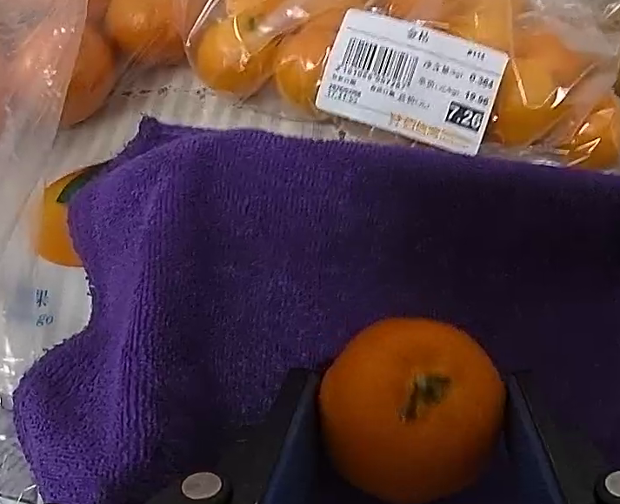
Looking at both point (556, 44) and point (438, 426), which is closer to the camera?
point (438, 426)

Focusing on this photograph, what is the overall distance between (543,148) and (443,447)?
123 millimetres

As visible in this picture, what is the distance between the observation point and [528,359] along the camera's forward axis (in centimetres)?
13.8

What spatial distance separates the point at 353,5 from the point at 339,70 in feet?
0.08

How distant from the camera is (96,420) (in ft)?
0.33

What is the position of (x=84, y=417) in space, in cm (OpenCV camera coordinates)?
(-4.8, 3.4, 10.1)

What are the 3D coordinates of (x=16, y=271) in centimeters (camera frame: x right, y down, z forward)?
(-8.1, 0.5, 13.0)

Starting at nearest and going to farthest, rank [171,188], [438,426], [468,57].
[438,426], [171,188], [468,57]

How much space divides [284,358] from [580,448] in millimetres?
72

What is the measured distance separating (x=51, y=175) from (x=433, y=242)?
133 millimetres

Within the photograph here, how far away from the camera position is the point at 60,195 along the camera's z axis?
16.4 cm

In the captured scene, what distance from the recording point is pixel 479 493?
0.12 metres

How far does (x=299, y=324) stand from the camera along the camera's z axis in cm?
13.1

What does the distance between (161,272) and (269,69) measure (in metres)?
0.09

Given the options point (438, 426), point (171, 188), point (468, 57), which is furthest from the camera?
point (468, 57)

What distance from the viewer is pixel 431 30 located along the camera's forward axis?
0.16 m

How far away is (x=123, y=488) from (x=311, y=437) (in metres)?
0.04

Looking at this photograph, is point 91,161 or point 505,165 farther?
point 91,161

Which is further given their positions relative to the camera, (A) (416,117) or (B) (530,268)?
(A) (416,117)

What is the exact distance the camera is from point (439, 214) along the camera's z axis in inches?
5.25

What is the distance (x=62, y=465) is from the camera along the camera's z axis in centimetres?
9.5

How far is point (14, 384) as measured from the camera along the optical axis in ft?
0.40

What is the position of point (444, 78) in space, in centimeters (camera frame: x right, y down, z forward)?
(4.2, -5.6, 16.3)
